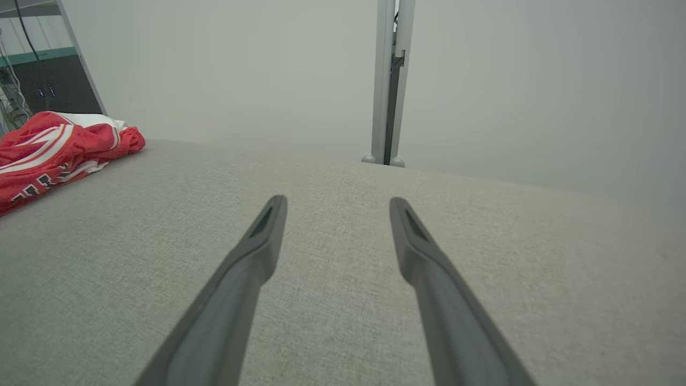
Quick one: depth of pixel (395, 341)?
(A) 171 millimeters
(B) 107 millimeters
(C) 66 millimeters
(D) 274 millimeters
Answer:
A
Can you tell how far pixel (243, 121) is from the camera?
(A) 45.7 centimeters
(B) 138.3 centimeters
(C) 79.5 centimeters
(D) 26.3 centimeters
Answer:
C
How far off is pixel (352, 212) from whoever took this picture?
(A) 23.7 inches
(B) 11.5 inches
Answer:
B
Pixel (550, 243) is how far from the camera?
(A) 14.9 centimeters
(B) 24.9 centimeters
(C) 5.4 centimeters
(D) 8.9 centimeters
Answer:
B
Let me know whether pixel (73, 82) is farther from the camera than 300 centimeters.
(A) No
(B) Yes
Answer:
A
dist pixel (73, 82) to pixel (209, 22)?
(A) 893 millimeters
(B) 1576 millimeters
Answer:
B
